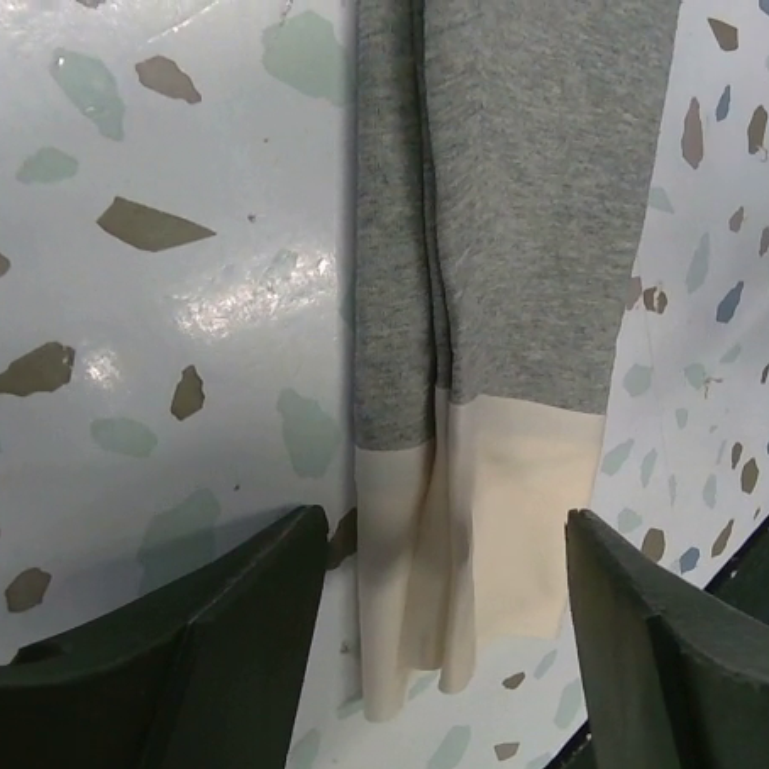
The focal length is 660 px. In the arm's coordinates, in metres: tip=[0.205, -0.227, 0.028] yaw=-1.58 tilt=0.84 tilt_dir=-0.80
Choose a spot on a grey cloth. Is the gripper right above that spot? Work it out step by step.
Grey cloth: at (508, 127)
Spot straight below the gripper: (413, 502)
Error right in the image ~ 0.025 m
Error up in the image ~ 0.084 m
Image right, in the arm's axes = (cos(yaw), sin(yaw)) = (cos(-1.58), sin(-1.58)) = (-0.009, -1.000)
Image up, in the arm's axes = (-sin(yaw), cos(yaw)) = (1.000, -0.009)
Move = error right * image right + error up * image up = 0.025 * (-0.009, -1.000) + 0.084 * (1.000, -0.009) = (0.084, -0.026) m
New position = tip + move = (0.205, -0.227) + (0.084, -0.026) = (0.289, -0.253) m
Distance to move = sqrt(0.084**2 + (-0.026)**2) = 0.088 m
Lined up (within 0.02 m)? 0.088 >= 0.02, so no
